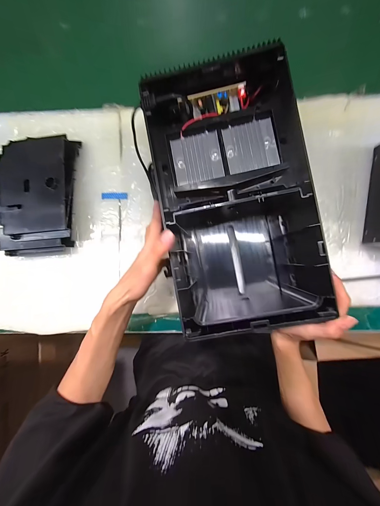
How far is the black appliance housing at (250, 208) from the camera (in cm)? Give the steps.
Edge pixels: (208, 60), (263, 332)
Physical size ≈ 43.4 cm
Size in the image = √((263 - 208)² + (332 - 60)²) = 278 px
Focal length ≈ 220 px
Depth = focal length · physical size / size in the image = 220 · 43.4 / 278 = 34.3 cm
